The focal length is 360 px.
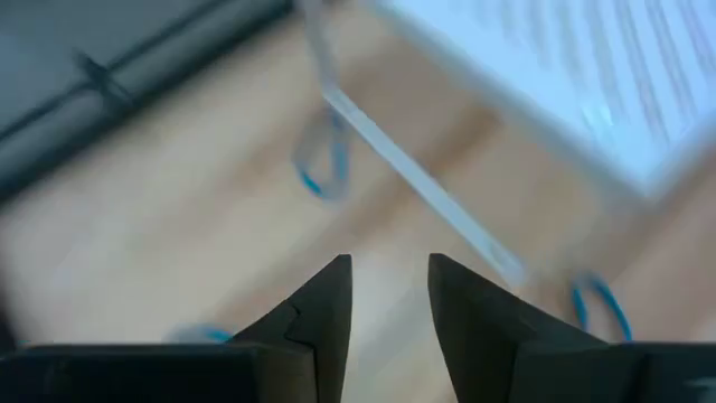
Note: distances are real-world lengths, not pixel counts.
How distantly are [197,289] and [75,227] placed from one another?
0.399 ft

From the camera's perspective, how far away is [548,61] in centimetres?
13.3

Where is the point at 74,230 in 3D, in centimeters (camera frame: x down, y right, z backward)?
(2.0, -22.3, -28.0)

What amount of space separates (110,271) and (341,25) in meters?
0.291

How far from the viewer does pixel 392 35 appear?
33.9cm

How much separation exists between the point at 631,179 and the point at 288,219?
0.679 feet

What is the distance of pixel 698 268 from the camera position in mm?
225

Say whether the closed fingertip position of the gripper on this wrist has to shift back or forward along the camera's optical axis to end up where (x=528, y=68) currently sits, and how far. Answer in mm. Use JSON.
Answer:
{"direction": "forward", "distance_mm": 23}

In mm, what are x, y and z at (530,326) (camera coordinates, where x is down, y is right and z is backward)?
(21, 30, -63)

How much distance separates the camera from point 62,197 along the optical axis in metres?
0.294

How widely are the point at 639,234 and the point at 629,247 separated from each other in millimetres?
13

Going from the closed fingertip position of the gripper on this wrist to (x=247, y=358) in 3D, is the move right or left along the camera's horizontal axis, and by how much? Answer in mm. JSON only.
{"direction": "left", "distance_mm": 21}

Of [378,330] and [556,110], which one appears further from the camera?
[378,330]

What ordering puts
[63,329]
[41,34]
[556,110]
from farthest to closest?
[41,34] > [63,329] > [556,110]

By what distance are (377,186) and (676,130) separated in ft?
0.589

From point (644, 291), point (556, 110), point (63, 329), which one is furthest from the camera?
point (63, 329)

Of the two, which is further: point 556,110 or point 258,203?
point 258,203

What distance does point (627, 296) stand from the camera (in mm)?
222

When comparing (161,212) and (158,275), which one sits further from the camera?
(161,212)

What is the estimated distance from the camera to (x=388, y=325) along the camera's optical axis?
0.748 ft

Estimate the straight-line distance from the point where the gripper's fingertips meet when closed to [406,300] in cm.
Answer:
13.2

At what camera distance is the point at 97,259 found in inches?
10.49

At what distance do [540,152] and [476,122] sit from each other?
0.176 ft

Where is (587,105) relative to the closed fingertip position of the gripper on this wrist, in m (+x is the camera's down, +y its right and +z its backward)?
(-0.053, 0.068, -0.013)

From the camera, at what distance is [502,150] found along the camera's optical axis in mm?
274

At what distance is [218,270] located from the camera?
25.4 centimetres

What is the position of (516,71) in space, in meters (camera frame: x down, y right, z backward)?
(-0.049, 0.057, -0.132)
